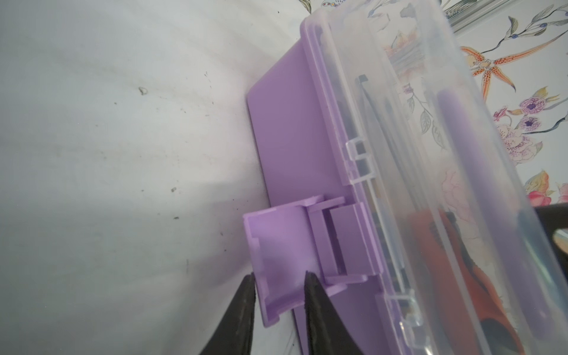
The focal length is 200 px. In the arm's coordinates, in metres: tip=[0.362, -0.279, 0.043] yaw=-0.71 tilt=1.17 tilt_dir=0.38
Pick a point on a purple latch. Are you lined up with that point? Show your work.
Purple latch: at (277, 245)
Where the gripper would land if lowered straight down: (275, 287)
Error right in the image: about -0.002 m
Error up in the image: about 0.018 m
Image right, in the arm's axes = (cos(yaw), sin(yaw)) = (cos(-0.71), sin(-0.71)) = (0.758, -0.652)
Image up, in the arm's axes = (-sin(yaw), cos(yaw)) = (0.652, 0.758)
Move = error right * image right + error up * image up = -0.002 * (0.758, -0.652) + 0.018 * (0.652, 0.758) = (0.010, 0.015) m
Target = tip + move = (0.362, -0.279) + (0.010, 0.015) = (0.372, -0.264) m
Length of the move = sqrt(0.010^2 + 0.015^2) = 0.018 m
Lined up (within 0.02 m)? 0.018 < 0.02, so yes
